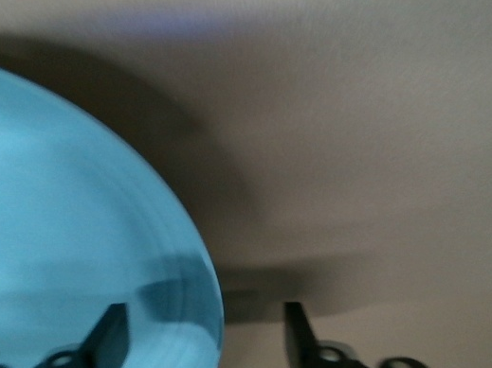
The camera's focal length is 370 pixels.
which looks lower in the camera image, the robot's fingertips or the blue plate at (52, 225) The robot's fingertips.
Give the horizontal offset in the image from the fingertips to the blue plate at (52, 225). 2.4 inches to the left.
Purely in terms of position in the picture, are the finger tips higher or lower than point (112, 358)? Higher.
